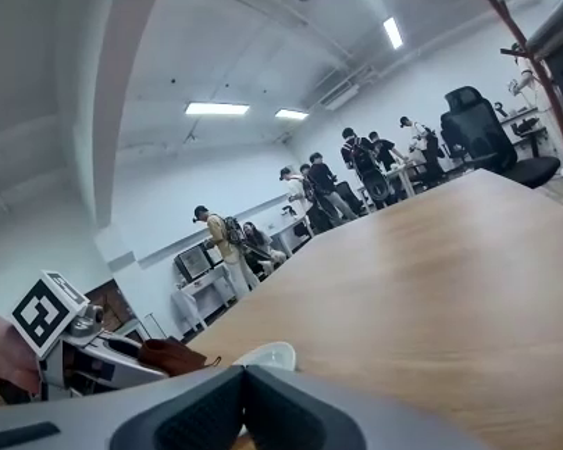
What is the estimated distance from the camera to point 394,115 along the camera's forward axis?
4.305m

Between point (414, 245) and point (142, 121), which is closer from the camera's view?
point (414, 245)

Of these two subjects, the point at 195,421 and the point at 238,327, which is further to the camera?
the point at 238,327

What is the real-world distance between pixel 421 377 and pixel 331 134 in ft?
18.686

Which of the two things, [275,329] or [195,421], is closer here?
[195,421]

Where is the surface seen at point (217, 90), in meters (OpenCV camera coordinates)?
(-0.907, -2.144, 3.049)

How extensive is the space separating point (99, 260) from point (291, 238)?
3.428m

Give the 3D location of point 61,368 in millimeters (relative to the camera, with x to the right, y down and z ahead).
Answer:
(-210, 130, 102)

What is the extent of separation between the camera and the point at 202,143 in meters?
3.861

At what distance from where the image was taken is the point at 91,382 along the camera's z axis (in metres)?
0.123

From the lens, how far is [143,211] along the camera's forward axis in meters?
2.802

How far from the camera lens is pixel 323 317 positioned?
0.306 m

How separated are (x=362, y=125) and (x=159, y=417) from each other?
5621 millimetres

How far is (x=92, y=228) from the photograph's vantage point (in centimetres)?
215.0

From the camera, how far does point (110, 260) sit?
2.137 m

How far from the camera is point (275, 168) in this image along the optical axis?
5257 mm

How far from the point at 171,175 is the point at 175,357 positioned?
146.80 inches

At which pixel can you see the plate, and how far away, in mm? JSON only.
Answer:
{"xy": [268, 354], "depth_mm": 252}
